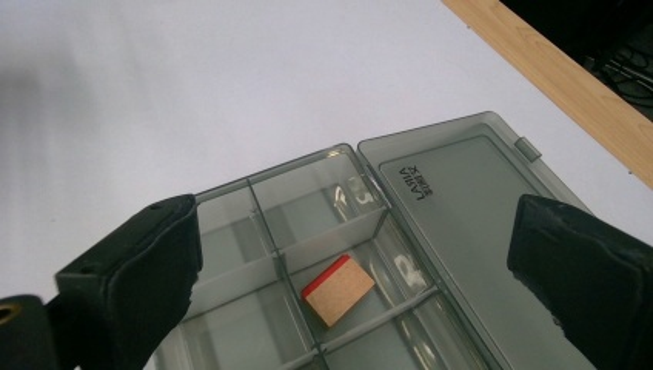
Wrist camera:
Prompt: Tell me the distance from the viewpoint to point (x=162, y=88).
[A] 2.568 m
[B] 0.276 m
[C] 1.221 m
[D] 0.581 m
Response: B

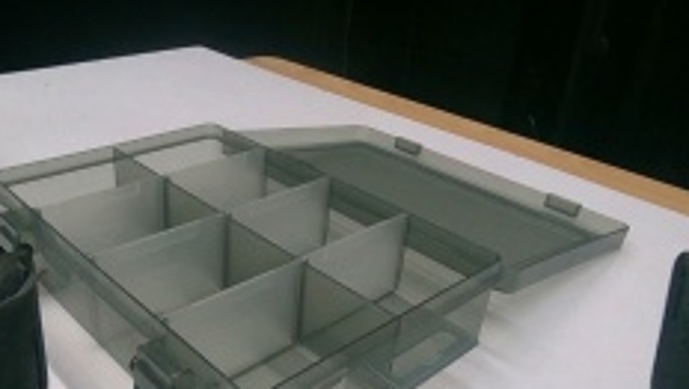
Prompt: Tell me the distance from the viewpoint to point (x=138, y=185).
[A] 0.139 m
[B] 1.291 m
[C] 0.615 m
[D] 0.293 m
Response: D

